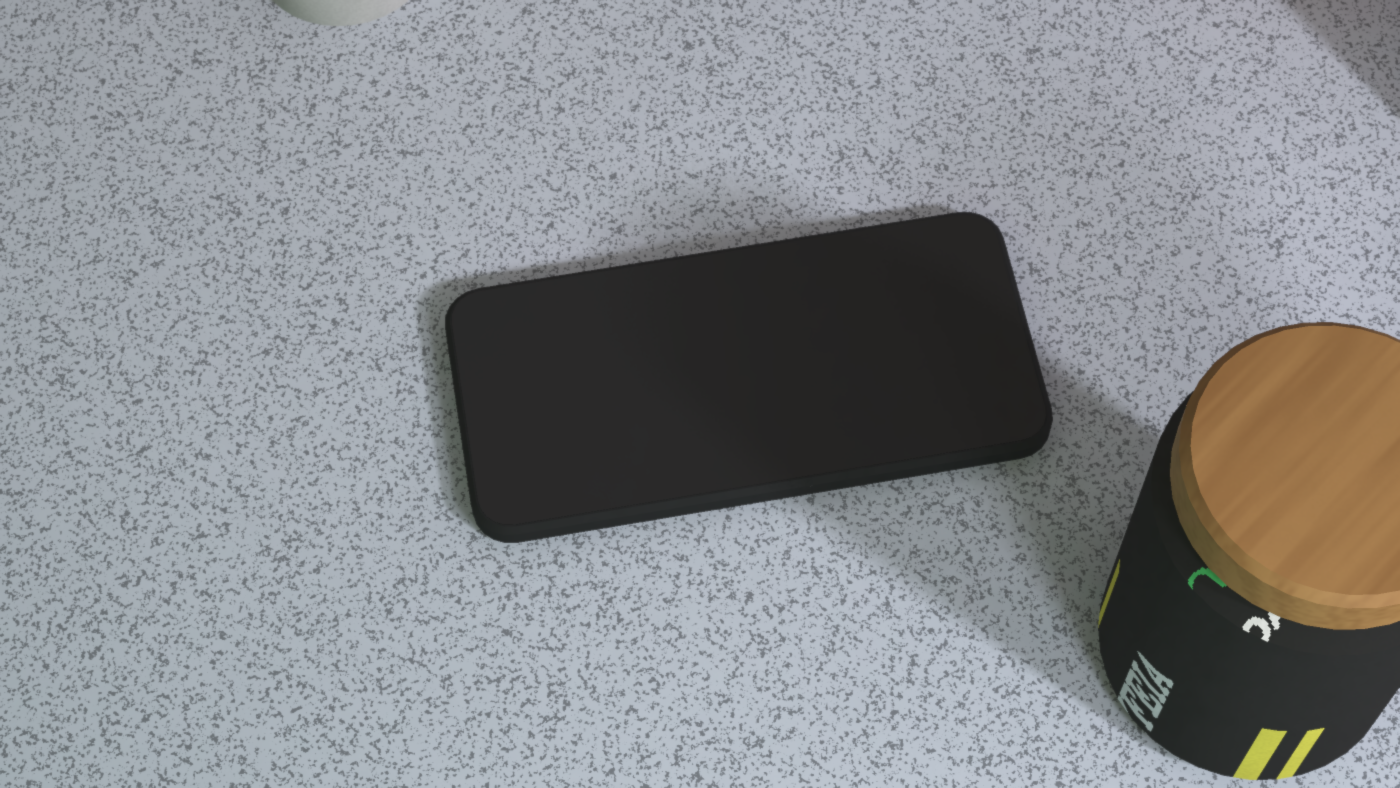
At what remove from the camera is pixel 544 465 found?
577 millimetres

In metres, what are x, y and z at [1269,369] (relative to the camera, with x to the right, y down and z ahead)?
(0.117, -0.005, 0.478)

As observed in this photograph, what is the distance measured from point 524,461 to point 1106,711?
154mm

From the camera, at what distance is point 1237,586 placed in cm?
46.6

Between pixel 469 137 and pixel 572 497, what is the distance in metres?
0.117

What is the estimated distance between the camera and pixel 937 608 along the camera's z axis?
0.567 metres

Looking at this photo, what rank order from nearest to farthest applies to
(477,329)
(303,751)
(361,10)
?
(303,751) → (477,329) → (361,10)

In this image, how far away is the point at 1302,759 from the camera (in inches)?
20.81

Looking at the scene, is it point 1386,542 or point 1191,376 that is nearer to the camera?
point 1386,542

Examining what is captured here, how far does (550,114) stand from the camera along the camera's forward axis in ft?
2.087

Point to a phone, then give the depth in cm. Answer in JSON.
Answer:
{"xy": [743, 376], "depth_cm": 58.8}

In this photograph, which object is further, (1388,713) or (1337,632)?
(1388,713)

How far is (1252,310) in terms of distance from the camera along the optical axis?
0.605 meters

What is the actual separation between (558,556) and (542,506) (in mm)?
13

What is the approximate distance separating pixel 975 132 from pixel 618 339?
11.8 centimetres

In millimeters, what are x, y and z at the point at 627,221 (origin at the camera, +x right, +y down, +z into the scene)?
(-19, -46, 620)

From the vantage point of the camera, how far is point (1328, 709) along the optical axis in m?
0.499

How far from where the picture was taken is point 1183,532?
1.570 feet
